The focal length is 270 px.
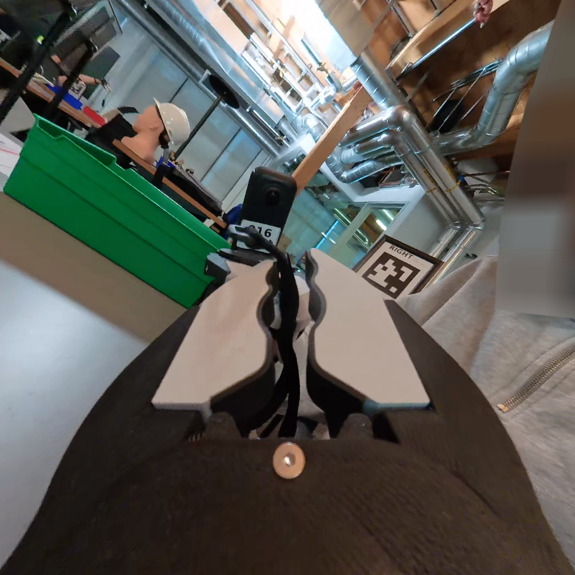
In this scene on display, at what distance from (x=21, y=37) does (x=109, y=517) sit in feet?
16.46

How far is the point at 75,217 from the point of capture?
350mm

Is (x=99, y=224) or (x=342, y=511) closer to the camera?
(x=342, y=511)

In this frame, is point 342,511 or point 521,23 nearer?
point 342,511

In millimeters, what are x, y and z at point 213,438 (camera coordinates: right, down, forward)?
(-15, 31, 57)

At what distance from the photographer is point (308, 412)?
1.422 ft

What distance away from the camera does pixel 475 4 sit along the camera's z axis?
174.2cm

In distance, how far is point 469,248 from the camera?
2.97 m

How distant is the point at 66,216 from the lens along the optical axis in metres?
0.35

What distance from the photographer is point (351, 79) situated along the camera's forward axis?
269.9 cm

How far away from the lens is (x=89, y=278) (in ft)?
0.99

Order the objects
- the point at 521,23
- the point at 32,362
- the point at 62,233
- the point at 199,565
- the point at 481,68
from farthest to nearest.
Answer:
the point at 481,68, the point at 521,23, the point at 62,233, the point at 32,362, the point at 199,565

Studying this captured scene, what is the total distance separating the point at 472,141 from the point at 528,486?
9.895ft

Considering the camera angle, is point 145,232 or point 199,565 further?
point 145,232

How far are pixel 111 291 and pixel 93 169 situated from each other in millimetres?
157

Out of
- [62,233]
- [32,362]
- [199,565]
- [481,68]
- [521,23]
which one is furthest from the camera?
[481,68]

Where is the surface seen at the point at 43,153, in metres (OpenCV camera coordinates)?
(-0.293, -0.162, 0.323)

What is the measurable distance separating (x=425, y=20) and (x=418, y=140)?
1171mm

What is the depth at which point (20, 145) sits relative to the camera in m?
0.53

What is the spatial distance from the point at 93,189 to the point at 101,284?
0.425 ft

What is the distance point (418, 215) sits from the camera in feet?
10.51

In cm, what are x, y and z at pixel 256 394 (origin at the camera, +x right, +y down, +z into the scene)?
(-0.8, 2.9, 7.4)

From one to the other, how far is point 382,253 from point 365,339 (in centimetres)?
101.4
